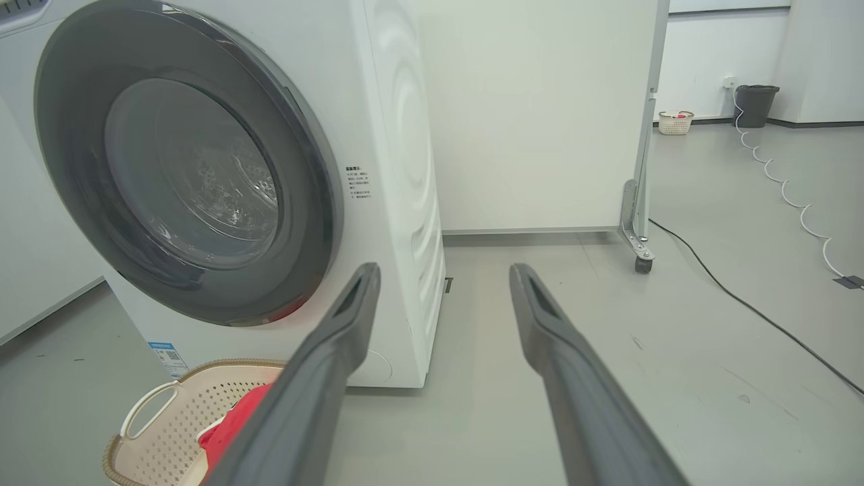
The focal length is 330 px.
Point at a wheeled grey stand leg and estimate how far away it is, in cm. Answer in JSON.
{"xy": [634, 240], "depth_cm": 94.2}
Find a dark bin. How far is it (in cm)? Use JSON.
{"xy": [754, 96], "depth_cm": 195.3}
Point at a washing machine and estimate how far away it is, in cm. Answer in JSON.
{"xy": [223, 119], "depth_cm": 42.5}
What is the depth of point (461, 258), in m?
1.075
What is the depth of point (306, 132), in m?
0.371
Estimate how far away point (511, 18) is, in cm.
76.7
